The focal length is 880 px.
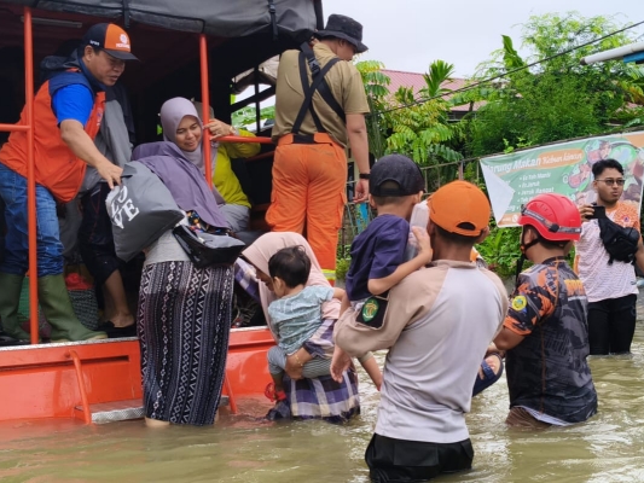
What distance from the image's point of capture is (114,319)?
18.7ft

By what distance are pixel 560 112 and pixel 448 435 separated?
1404cm

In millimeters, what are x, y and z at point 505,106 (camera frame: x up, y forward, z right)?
(2832, 18400, 3861)

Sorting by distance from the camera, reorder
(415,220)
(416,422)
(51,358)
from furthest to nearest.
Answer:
(51,358) > (415,220) > (416,422)

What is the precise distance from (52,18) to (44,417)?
2570mm

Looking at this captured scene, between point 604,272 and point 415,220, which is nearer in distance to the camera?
point 415,220

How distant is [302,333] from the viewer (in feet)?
15.6

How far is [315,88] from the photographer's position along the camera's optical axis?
5818 millimetres

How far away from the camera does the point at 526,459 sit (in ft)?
12.5

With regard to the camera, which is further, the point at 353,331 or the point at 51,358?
the point at 51,358

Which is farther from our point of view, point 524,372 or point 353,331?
point 524,372

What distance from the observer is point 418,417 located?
3.32 metres

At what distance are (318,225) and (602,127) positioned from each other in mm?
12461

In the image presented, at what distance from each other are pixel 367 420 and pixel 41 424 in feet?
5.84

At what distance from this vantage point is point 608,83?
1810 cm

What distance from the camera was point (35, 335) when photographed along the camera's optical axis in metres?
4.97

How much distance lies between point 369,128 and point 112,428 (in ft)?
58.4

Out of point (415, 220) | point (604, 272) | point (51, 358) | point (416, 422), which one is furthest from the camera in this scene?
point (604, 272)

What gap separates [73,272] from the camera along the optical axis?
19.7 ft

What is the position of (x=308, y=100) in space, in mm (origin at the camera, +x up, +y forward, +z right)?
(933, 5823, -88)

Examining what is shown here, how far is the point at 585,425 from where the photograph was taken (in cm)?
441

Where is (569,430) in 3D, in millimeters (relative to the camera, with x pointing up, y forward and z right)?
(-932, 4306, 1220)

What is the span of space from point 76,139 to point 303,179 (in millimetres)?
1658
